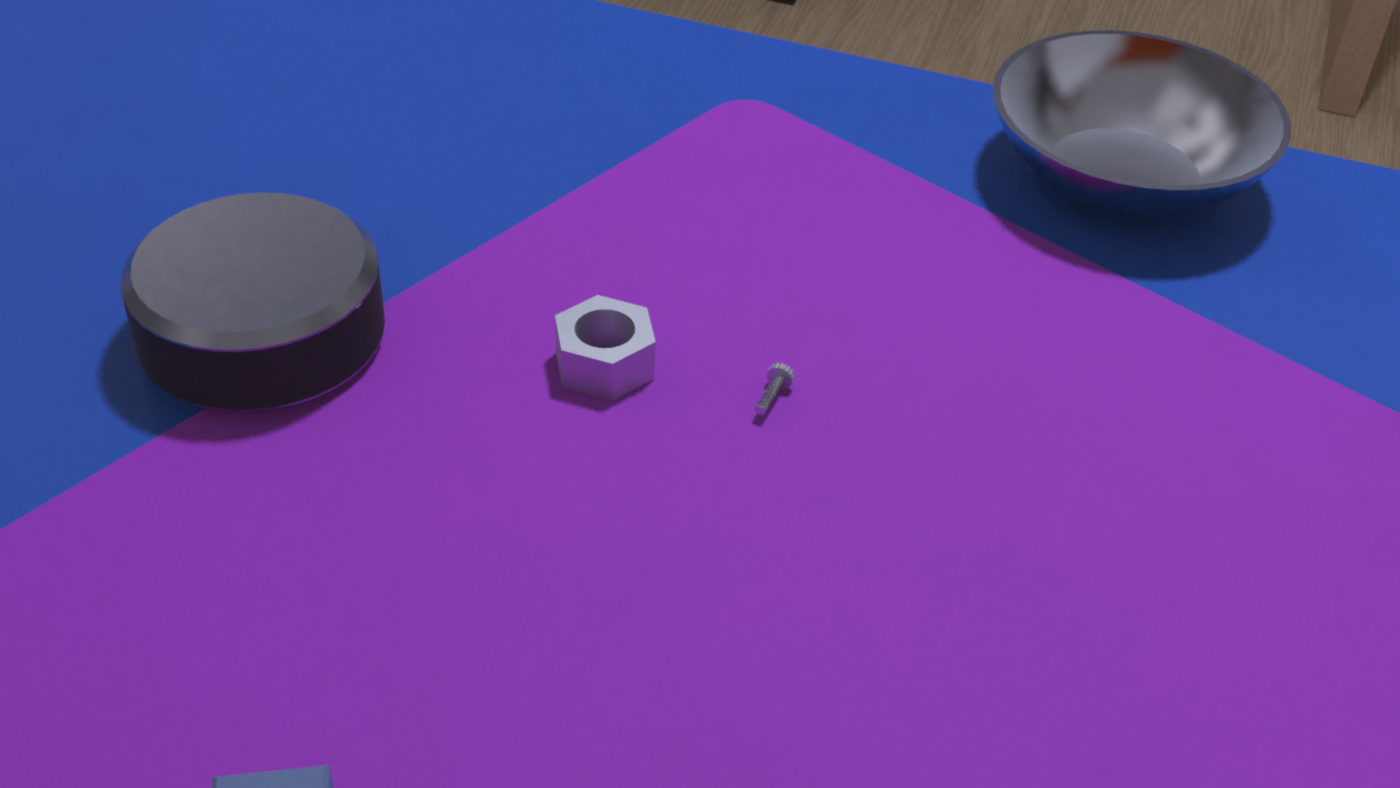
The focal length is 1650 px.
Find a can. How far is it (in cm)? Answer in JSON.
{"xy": [254, 301], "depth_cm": 54.1}
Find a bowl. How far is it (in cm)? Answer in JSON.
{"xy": [1139, 122], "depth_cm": 69.7}
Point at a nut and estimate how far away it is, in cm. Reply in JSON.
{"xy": [605, 363], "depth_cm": 55.4}
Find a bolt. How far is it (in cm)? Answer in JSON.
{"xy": [777, 382], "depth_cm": 56.5}
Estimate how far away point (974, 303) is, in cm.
61.2
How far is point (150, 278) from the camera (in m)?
0.548
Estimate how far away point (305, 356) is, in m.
0.540
